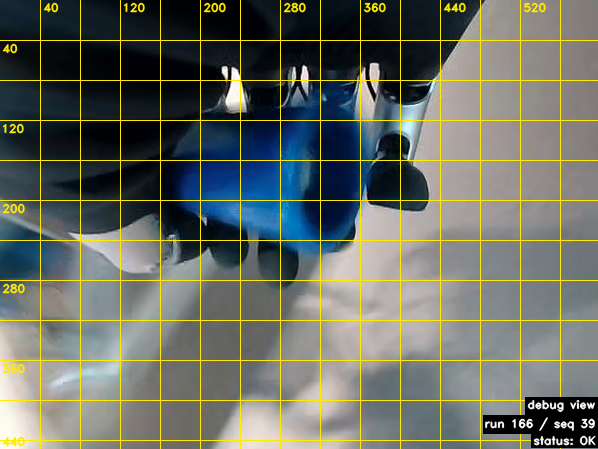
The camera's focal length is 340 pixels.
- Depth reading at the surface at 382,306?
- around 43.2 cm
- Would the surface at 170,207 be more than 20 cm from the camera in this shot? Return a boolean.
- false
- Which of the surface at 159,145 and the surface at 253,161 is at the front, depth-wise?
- the surface at 159,145
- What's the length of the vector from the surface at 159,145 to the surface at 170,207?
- around 3.4 cm
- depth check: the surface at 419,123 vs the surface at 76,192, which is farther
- the surface at 419,123
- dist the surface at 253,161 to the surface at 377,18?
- around 4.2 cm
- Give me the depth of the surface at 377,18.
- around 7.6 cm
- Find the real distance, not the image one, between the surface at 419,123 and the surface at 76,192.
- around 12.2 cm
